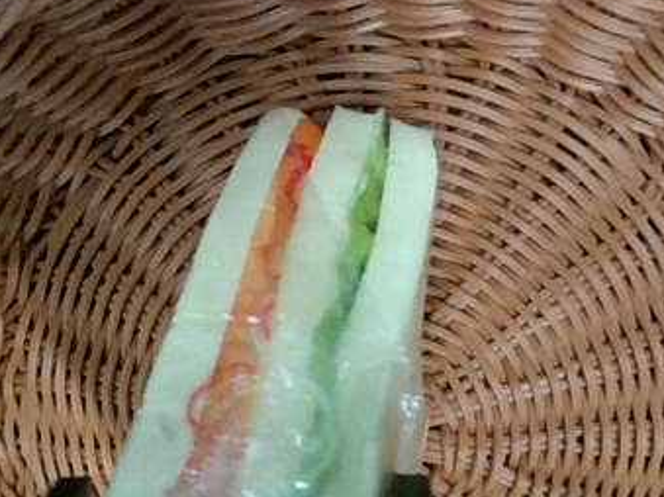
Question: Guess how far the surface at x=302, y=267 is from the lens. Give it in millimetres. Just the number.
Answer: 168

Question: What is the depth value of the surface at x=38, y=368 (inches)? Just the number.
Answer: 9.0

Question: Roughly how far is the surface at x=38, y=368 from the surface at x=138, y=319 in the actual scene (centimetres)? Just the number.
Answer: 3.5

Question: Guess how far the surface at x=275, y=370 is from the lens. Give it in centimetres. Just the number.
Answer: 15.9

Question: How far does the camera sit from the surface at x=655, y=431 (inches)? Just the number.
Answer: 8.5

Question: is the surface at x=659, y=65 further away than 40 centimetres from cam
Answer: no

